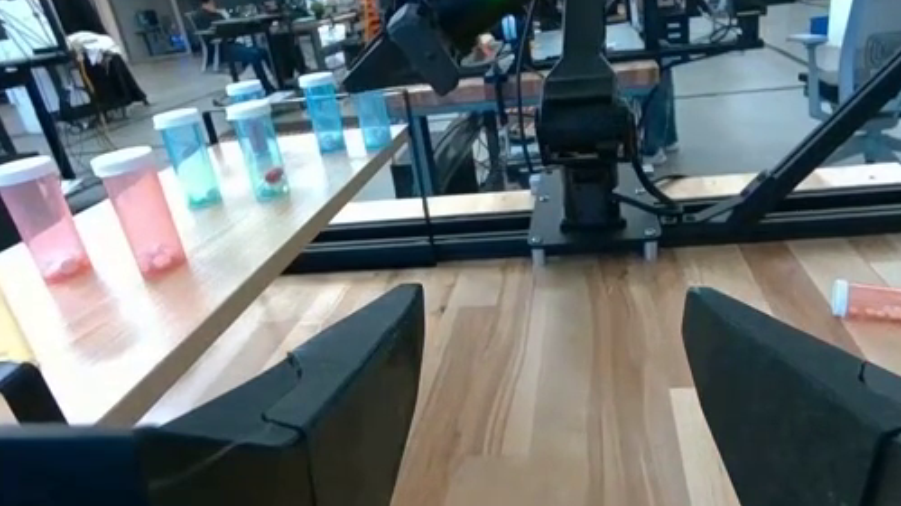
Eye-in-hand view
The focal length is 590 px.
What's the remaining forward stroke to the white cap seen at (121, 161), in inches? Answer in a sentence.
The forward distance from the fingertips along the tool axis to the white cap seen at (121, 161) is 6.5 inches.
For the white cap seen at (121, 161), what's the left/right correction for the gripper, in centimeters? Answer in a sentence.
The off-center distance of the white cap seen at (121, 161) from the gripper centerline is 19.4 centimeters to the left.
